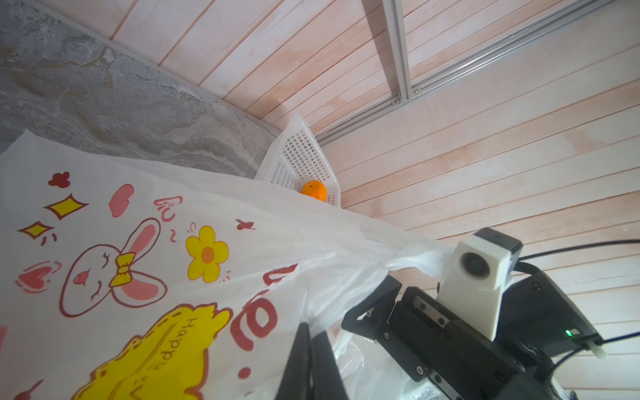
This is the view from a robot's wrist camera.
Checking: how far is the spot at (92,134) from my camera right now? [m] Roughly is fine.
0.27
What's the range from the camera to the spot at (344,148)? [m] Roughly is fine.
0.83
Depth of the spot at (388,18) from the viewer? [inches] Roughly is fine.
16
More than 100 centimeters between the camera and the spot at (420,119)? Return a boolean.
false
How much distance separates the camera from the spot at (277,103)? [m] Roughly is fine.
0.60
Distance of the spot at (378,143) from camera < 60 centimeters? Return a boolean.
false
